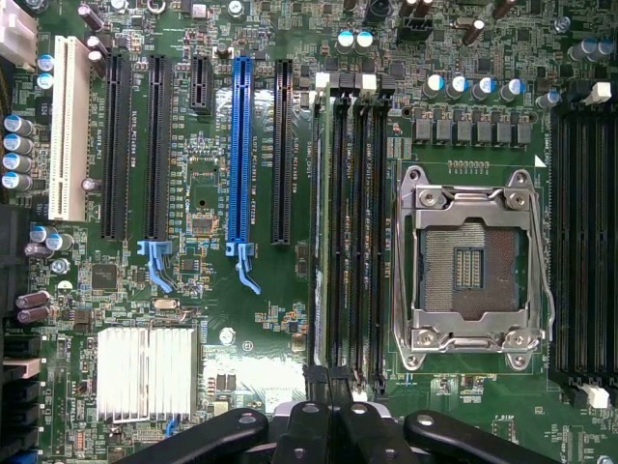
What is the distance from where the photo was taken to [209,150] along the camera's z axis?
19.1 centimetres

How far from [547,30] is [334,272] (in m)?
0.171

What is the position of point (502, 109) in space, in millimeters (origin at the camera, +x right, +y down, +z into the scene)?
(102, -66, 197)

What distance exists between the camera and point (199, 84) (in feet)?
0.603

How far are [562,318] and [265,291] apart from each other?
153mm

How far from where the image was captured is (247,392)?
189mm

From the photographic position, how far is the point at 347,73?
17.6 centimetres

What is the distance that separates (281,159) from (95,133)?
0.094 m

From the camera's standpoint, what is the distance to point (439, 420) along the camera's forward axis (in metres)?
0.093

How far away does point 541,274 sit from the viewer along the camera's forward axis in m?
0.192

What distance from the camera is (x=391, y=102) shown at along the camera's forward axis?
18.3 cm

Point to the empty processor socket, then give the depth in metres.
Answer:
[473,266], 0.192 metres

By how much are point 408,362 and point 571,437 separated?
95 millimetres

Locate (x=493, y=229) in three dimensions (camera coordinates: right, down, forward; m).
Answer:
(0.095, -0.004, 0.193)

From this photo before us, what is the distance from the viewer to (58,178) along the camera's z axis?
0.174 meters
